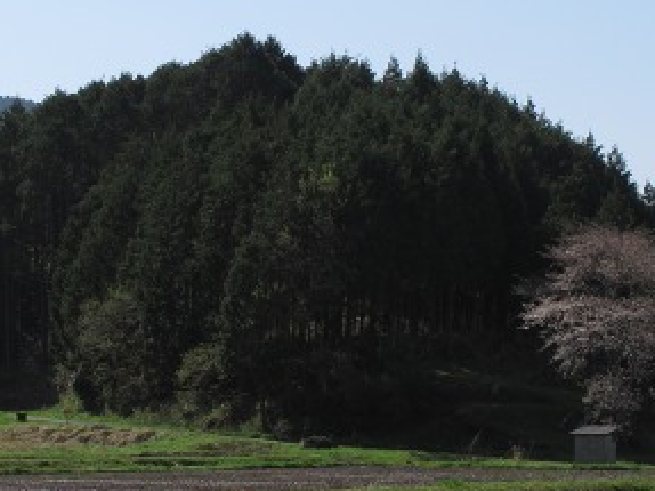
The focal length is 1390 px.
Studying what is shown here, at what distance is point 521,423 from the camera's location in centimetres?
7370

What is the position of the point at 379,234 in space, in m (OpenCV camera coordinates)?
(2.86, -0.61, 76.12)

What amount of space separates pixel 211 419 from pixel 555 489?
3385 cm

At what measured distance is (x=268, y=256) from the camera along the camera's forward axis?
73.1 meters

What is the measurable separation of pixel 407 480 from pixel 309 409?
85.6 ft

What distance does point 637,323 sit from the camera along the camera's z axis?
75.4 metres

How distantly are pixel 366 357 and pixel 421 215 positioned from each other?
866cm

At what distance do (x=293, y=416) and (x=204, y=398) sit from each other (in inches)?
231

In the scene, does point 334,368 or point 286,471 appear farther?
point 334,368

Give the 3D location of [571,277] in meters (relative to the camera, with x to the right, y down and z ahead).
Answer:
(13.73, 1.81, 78.84)

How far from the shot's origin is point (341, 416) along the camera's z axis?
74.2 metres

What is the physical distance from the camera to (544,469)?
58.3m

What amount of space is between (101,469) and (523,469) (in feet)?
58.9

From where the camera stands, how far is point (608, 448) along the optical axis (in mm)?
68182

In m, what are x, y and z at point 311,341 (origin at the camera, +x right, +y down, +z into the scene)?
(-0.89, 5.32, 77.03)

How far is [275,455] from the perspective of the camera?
59.8m

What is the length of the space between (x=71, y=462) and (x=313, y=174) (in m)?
28.1

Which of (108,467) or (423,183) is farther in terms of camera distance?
(423,183)

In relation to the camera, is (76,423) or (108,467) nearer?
(108,467)

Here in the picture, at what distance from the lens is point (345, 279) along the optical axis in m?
74.9

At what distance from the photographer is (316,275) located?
74.2 m
